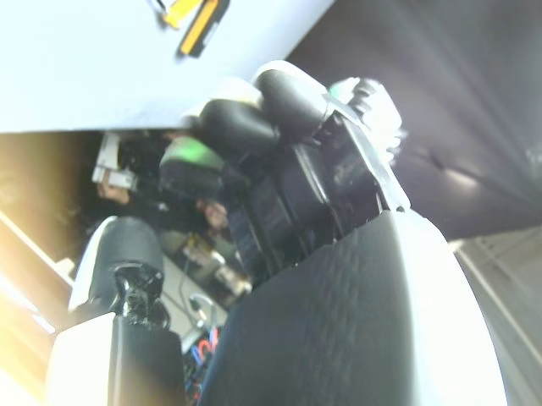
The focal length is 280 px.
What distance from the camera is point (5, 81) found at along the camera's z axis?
22.9 centimetres

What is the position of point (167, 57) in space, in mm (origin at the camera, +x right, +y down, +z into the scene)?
(-164, -214, 373)

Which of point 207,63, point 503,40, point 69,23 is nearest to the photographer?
point 69,23

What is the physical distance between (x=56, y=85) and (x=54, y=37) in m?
0.055

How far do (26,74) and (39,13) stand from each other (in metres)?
0.057

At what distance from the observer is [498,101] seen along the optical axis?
2.473ft

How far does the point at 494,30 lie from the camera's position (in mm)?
661

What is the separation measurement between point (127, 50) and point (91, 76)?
50mm

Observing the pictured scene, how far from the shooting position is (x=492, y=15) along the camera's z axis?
645 millimetres

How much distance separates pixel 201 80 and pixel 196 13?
159 millimetres

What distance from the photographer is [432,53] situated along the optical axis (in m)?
0.758

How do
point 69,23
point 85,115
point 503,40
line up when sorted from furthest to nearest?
1. point 503,40
2. point 85,115
3. point 69,23

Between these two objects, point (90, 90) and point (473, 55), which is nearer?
point (90, 90)

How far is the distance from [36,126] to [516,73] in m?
0.972

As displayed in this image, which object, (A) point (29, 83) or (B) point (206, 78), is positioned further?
(B) point (206, 78)

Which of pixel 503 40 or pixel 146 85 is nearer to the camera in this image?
pixel 146 85

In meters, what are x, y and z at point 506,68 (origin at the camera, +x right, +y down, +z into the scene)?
(0.551, -0.376, 0.699)

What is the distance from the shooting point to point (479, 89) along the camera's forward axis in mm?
756

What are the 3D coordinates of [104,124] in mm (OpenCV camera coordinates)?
(-255, -126, 382)

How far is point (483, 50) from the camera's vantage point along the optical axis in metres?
0.697

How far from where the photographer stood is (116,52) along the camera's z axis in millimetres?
303

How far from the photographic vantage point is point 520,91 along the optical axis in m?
0.716

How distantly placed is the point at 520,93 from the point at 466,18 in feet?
0.795
